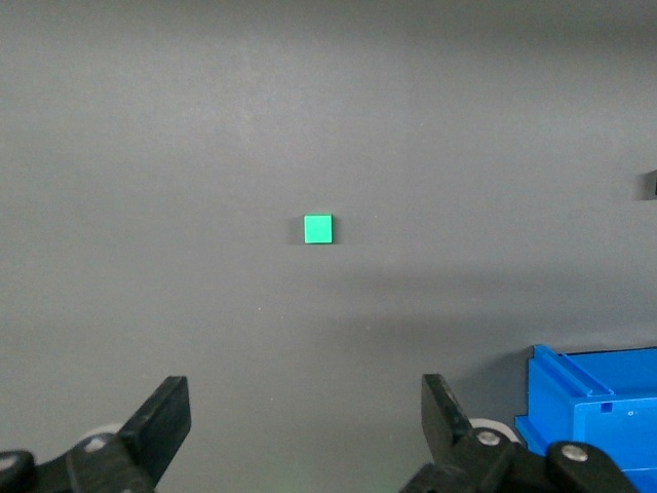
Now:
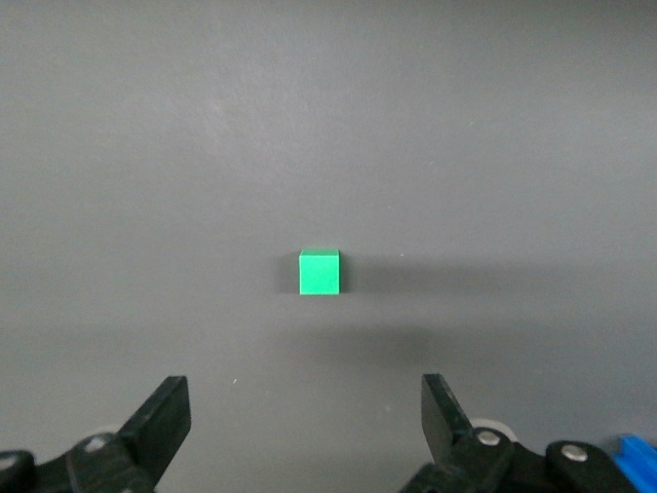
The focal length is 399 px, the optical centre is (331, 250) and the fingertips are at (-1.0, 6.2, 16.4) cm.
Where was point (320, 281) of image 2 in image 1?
[319, 233]
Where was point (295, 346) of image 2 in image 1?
[301, 282]
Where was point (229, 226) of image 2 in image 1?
[255, 198]
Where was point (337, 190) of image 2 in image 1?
[329, 172]
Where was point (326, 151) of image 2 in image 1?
[322, 145]
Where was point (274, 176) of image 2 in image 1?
[286, 162]
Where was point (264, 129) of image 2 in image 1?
[279, 130]
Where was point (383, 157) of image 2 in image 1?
[361, 149]
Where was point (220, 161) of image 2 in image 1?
[248, 153]
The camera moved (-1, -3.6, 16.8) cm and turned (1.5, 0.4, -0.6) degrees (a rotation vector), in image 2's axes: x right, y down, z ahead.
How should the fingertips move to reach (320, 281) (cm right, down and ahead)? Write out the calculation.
In image 1: (319, 233)
Lens distortion: small
Without the rotation = (319, 233) rotated by (-1.5, -0.4, 0.6) degrees = (316, 243)
Parallax in y = 243 - 281 = -38 px
Pixels from centre = 243 - 250 = -7 px
Depth = (focal length * move down - pixels from centre * move ahead) / parallax = (399 * (-3.6) - (-7) * 16.8) / (-38) = (-1436.4 - (-117.6)) / (-38) = -1318.8 / (-38) = 34.7 cm
Right of the camera = (x - centre x) * depth / focal length = (320 - 331) * 34.7 / 399 = -1.0 cm
Down from the camera = (y - centre y) * depth / focal length = (281 - 250) * 34.7 / 399 = 2.7 cm
Offset = (right, down, depth) - fingertips = (-1.0, 2.7, 34.7) - (-1.0, 6.2, 16.4) = (0.0, -3.5, 18.3) cm
Between the fingers? no
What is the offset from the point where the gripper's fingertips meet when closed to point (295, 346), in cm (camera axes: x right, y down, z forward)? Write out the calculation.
In image 1: (301, 282)
Lens distortion: small
Without the rotation = (301, 282) rotated by (-1.5, -0.4, 0.6) degrees = (298, 292)
Parallax in y = 292 - 346 = -54 px
Pixels from centre = 292 - 250 = 42 px
Depth = (focal length * move down - pixels from centre * move ahead) / parallax = (399 * (-3.6) - 42 * 16.8) / (-54) = (-1436.4 - 705.6) / (-54) = -2142 / (-54) = 39.7 cm
Right of the camera = (x - centre x) * depth / focal length = (295 - 331) * 39.7 / 399 = -3.6 cm
Down from the camera = (y - centre y) * depth / focal length = (346 - 250) * 39.7 / 399 = 9.6 cm
Offset = (right, down, depth) - fingertips = (-3.6, 9.6, 39.7) - (-1.0, 6.2, 16.4) = (-2.6, 3.4, 23.3) cm
Between the fingers? no
